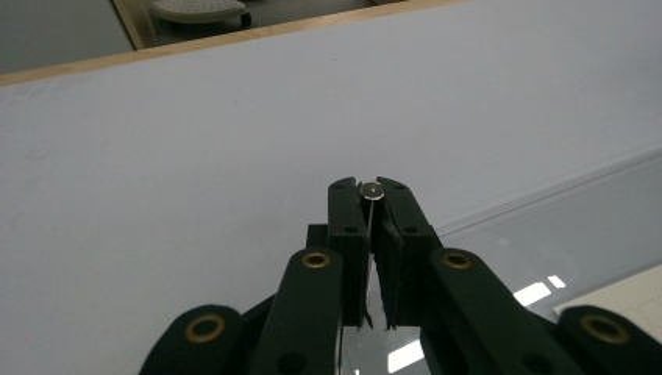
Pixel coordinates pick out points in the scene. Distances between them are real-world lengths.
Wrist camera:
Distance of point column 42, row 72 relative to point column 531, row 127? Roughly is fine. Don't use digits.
Fifteen inches

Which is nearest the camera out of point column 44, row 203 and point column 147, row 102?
Point column 44, row 203

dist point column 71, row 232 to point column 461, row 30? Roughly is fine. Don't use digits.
Twelve inches

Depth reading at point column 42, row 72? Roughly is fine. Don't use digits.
Eleven inches

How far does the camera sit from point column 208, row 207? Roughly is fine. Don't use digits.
Seven inches

